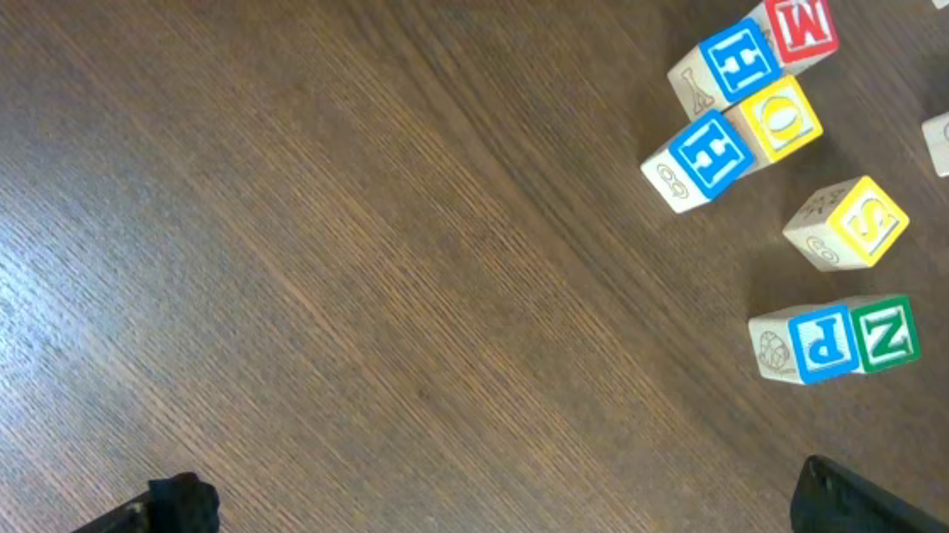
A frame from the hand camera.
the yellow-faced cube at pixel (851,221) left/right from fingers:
16.3 cm to the right
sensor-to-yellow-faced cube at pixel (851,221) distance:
24.4 cm
